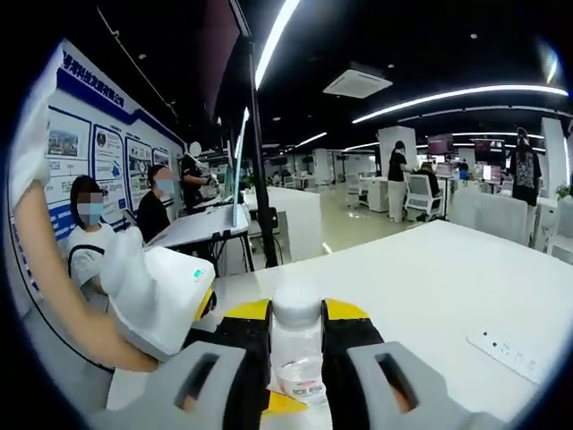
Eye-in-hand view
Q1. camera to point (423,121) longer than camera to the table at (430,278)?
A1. yes

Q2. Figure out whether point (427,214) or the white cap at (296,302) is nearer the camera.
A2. The white cap at (296,302) is nearer the lens.

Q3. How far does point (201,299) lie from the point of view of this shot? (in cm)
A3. About 9.3 cm from the camera.

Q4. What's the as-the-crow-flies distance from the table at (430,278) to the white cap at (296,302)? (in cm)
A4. Looks like 41.5 cm.

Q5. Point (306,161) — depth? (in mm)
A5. Around 4921 mm.

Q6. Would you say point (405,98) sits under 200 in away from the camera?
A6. yes

